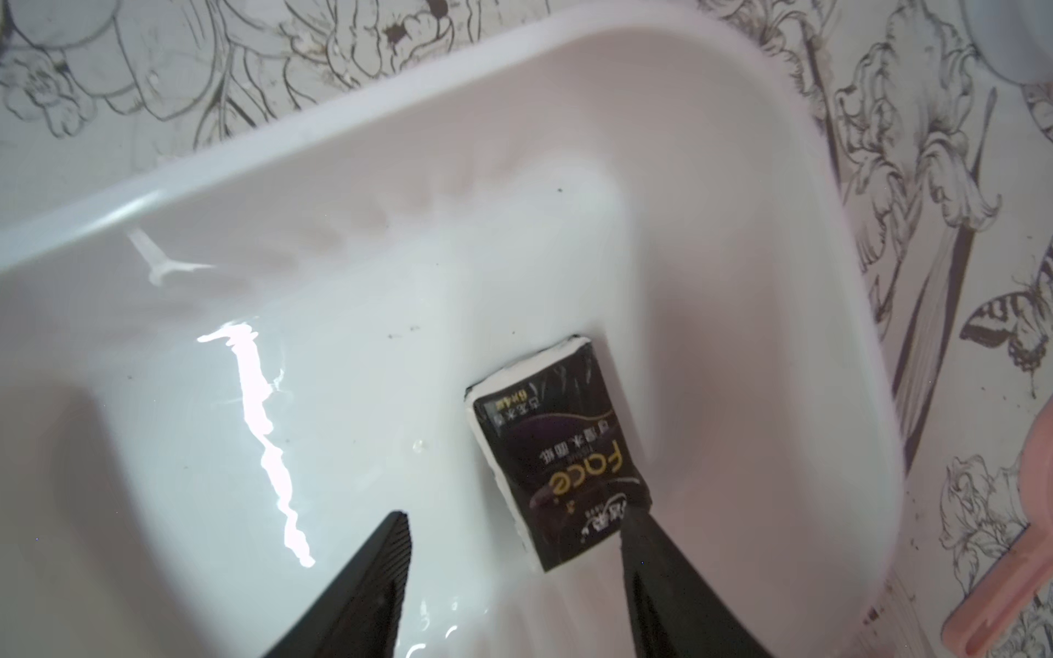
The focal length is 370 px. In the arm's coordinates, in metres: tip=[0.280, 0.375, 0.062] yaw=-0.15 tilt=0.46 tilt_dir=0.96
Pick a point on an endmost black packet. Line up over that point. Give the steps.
Endmost black packet: at (543, 419)
Where the gripper would land: (502, 481)
Error right in the image ≈ 0.013 m
Error up in the image ≈ 0.019 m
Image right, in the arm's axes = (cos(yaw), sin(yaw)) = (cos(-0.15), sin(-0.15)) = (0.989, -0.149)
Image up, in the arm's axes = (-sin(yaw), cos(yaw)) = (0.149, 0.989)
Move = error right × image right + error up × image up = 0.013 × (0.989, -0.149) + 0.019 × (0.149, 0.989) = (0.016, 0.017) m
Target = tip + move = (0.280, 0.375) + (0.016, 0.017) = (0.296, 0.392) m
Length of the move = √(0.016² + 0.017²) = 0.023 m
Already lined up (within 0.02 m)? 0.023 ≥ 0.02, so no
